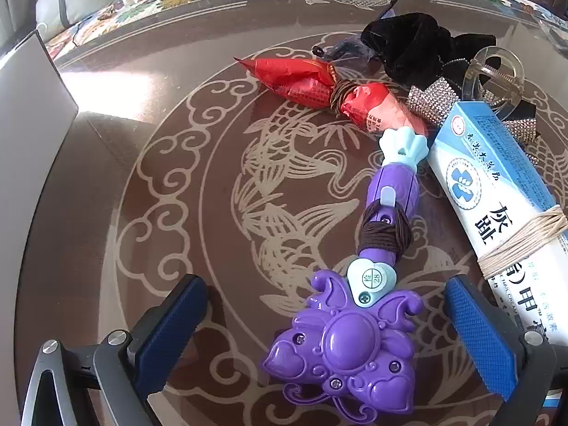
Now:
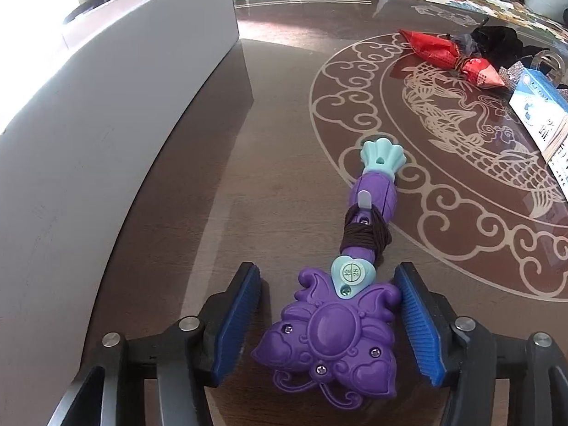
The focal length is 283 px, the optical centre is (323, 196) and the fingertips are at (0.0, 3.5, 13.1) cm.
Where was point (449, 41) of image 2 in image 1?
[318, 60]
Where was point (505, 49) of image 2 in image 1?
[418, 54]
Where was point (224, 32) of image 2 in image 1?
[57, 110]
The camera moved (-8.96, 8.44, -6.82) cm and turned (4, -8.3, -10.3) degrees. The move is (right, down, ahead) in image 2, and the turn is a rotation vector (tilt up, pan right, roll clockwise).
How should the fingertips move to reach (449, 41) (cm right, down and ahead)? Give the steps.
Match in image 1: (318, 60)
Lens distortion: too large to triangulate
Estimated depth ≈ 22.3 cm
Right of the camera ≈ 12.1 cm
Down from the camera ≈ -15.0 cm
From the fingertips = (right, down, depth) - fingertips = (12.1, -15.0, 22.3) - (0.0, 3.5, 13.1) = (12.1, -18.5, 9.2) cm
Between the fingers? no
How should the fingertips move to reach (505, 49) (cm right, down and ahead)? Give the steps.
Match in image 1: (418, 54)
Lens distortion: too large to triangulate
Estimated depth ≈ 21.0 cm
Right of the camera ≈ 18.1 cm
Down from the camera ≈ -14.6 cm
From the fingertips = (right, down, depth) - fingertips = (18.1, -14.6, 21.0) - (0.0, 3.5, 13.1) = (18.1, -18.1, 7.9) cm
Between the fingers? no
